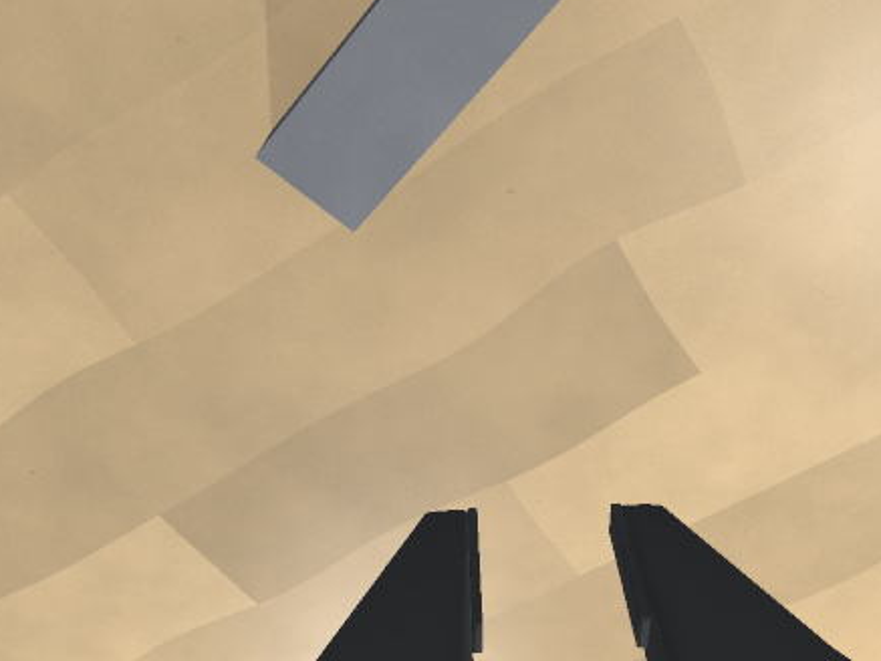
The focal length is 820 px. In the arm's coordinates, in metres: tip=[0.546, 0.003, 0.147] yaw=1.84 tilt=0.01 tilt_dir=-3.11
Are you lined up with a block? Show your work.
Block: pixel (410, 69)
Where the gripper would land: (491, 176)
Gap right in the image ~ -0.018 m
Gap up in the image ~ 0.032 m
Image right, in the arm's axes = (cos(yaw), sin(yaw)) = (cos(1.84), sin(1.84)) = (-0.266, 0.964)
Image up, in the arm's axes = (-sin(yaw), cos(yaw)) = (-0.964, -0.266)
Move = gap right * image right + gap up * image up = -0.018 * (-0.266, 0.964) + 0.032 * (-0.964, -0.266) = (-0.026, -0.026) m
Target = tip + move = (0.546, 0.003) + (-0.026, -0.026) = (0.520, -0.023) m
Length of the move = sqrt((-0.026)**2 + (-0.026)**2) = 0.037 m
Lined up (within 0.02 m)? 0.037 >= 0.02, so no
